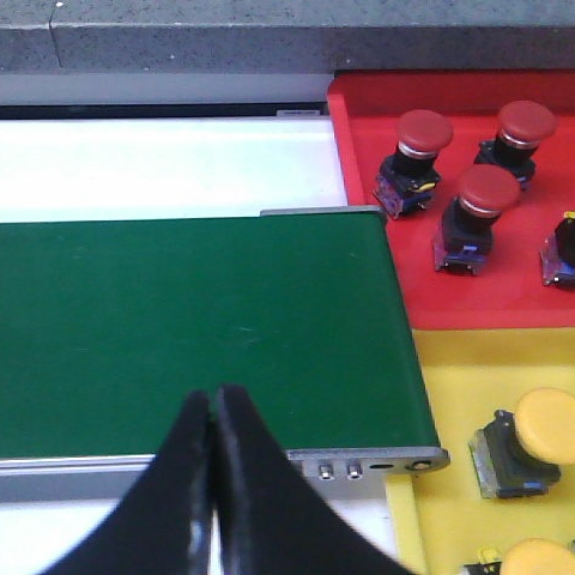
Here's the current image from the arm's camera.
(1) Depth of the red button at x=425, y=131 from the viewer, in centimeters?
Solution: 39.9
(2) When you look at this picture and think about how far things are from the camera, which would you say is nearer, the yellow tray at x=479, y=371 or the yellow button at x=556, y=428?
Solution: yellow button
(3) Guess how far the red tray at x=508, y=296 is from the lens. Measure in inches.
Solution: 16.1
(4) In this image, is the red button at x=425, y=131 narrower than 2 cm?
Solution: nope
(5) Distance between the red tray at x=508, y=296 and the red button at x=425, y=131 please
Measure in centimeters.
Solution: 12.7
